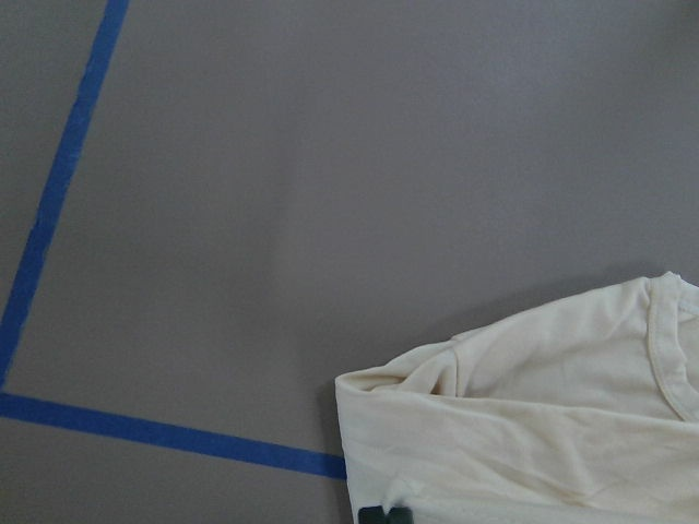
Determine the distance from the surface at [425, 377] to the surface at [476, 252]. 7.3 cm
Determine the distance from the surface at [466, 294] to the surface at [22, 356]. 21.2 cm
Determine the distance from the surface at [93, 475] to the surface at [606, 116]. 32.7 cm
